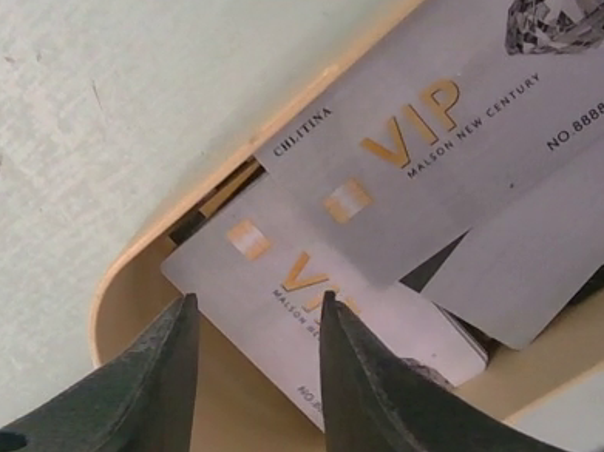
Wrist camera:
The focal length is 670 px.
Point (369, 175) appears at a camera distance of 0.173 meters.
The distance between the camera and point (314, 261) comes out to 0.183 meters.
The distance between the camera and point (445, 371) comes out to 0.195 meters.
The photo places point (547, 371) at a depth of 0.180 meters.
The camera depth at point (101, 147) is 0.199 meters.
